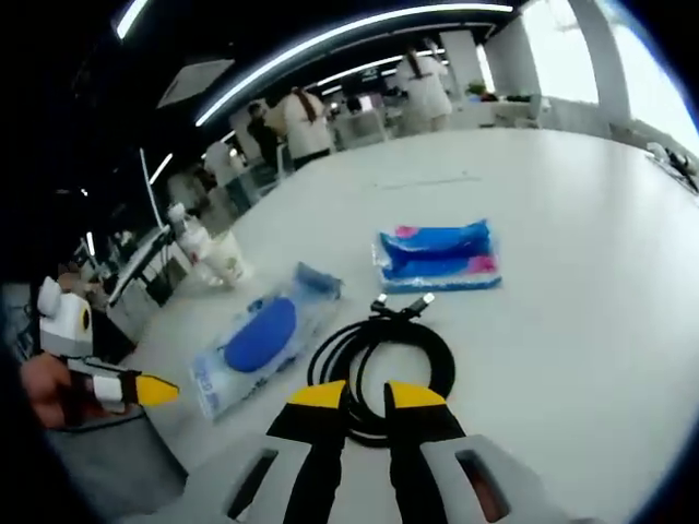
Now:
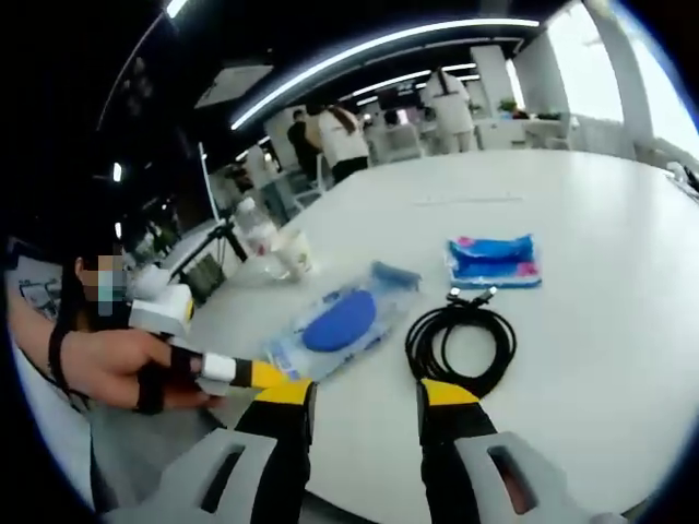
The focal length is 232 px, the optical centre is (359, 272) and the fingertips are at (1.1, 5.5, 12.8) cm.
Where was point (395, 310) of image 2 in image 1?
[313, 323]
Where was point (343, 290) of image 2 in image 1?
[266, 298]
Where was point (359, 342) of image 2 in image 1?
[273, 362]
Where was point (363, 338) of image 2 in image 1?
[278, 358]
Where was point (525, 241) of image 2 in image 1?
[479, 228]
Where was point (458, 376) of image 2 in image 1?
[369, 410]
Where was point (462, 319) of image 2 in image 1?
[389, 335]
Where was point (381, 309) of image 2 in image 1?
[300, 321]
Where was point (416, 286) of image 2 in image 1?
[338, 293]
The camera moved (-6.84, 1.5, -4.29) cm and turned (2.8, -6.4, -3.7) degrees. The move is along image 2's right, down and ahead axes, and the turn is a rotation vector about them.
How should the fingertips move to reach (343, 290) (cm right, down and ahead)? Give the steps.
Same point in image 1: (266, 298)
Lens distortion: too large to triangulate
Depth by eye: about 34.3 cm
Right of the camera = (x - centre x) * depth / focal length = (343 - 359) * 34.3 / 232 = -2.4 cm
Down from the camera = (y - centre y) * depth / focal length = (290 - 272) * 34.3 / 232 = 2.7 cm
From the fingertips = (right, down, depth) - fingertips = (-2.4, 2.7, 34.3) - (1.1, 5.5, 12.8) = (-3.5, -2.8, 21.5) cm
Would closing now pinch that exact spot? no
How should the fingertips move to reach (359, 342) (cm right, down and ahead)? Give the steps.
Same point in image 1: (273, 362)
Lens distortion: too large to triangulate
Depth by eye: about 25.4 cm
Right of the camera: about -0.1 cm
Down from the camera: about 8.0 cm
From the fingertips = (right, down, depth) - fingertips = (-0.1, 8.0, 25.4) - (1.1, 5.5, 12.8) = (-1.2, 2.5, 12.6) cm
Would closing now pinch that exact spot? no
